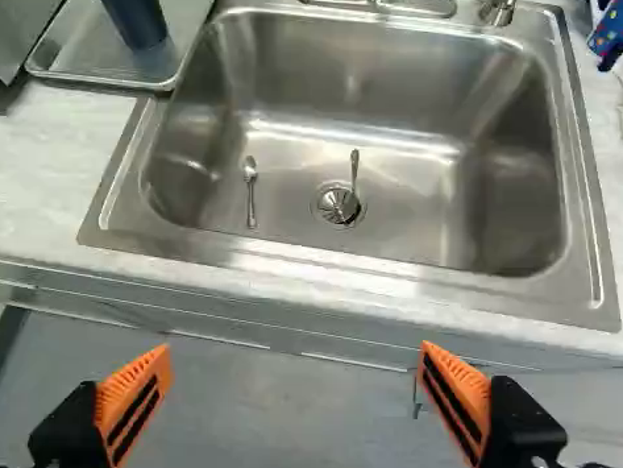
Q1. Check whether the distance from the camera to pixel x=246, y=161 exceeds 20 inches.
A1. yes

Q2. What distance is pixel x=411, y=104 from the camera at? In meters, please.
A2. Along the camera's viewing axis, pixel x=411, y=104 is 0.607 meters out.

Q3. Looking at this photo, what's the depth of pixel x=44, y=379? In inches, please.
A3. Looking through the camera, pixel x=44, y=379 is about 34.5 inches away.

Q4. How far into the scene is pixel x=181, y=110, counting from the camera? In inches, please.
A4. The estimated depth of pixel x=181, y=110 from the camera is 19.0 inches.

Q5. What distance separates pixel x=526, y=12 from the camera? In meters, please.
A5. The distance from the camera to pixel x=526, y=12 is 0.556 meters.

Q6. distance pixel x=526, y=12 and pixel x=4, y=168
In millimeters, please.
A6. In the real scene, pixel x=526, y=12 and pixel x=4, y=168 are separated by 813 millimeters, point to point.

